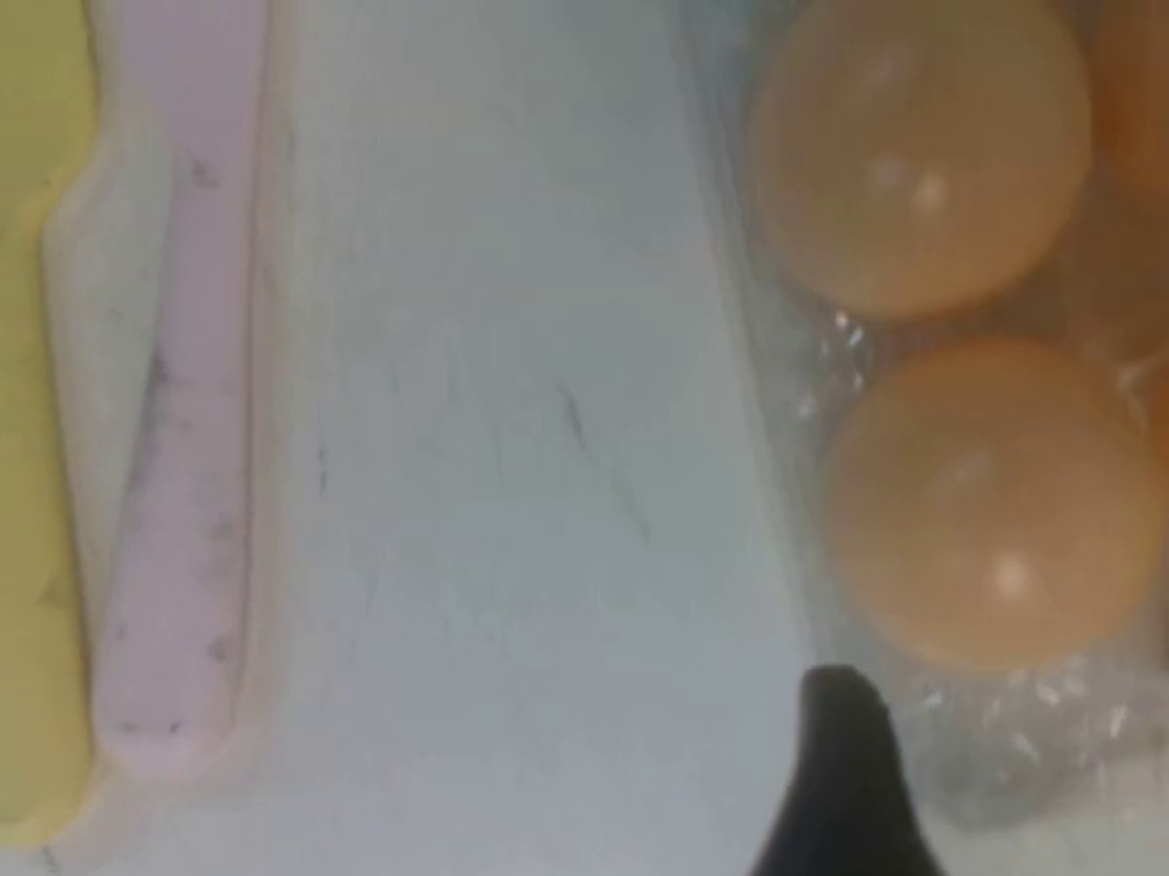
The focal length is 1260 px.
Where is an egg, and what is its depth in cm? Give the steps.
Pixel: (994, 504)
Opposite edges: (827, 541), (1155, 473)
Size in pixels = √((1155 - 827)² + (541 - 473)²) = 335 px
Actual size ≈ 4.3 cm
Distance from the camera = focal length × actual size / size in pixels = 1260 × 4.3 / 335 = 16.2 cm
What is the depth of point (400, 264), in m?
0.211
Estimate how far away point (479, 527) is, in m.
0.214
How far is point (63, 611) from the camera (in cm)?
21.4
